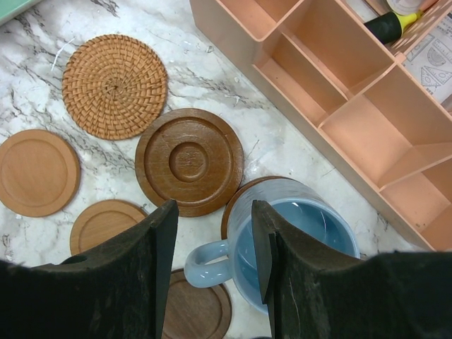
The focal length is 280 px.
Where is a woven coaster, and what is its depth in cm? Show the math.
Position in the image: (115, 77)
Edges: (111, 139), (117, 35)
Size in the image = √((117 − 111)² + (139 − 35)²) = 104 px
Real size ≈ 10.6 cm
Depth = focal length × real size / size in the image = 280 × 10.6 / 104 = 28.5 cm
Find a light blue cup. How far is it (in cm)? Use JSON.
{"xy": [295, 201], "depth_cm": 19.3}
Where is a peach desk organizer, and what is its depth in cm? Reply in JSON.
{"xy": [408, 173], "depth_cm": 23.1}
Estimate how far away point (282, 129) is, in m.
0.287
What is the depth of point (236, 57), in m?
0.263
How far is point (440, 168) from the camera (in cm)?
25.6
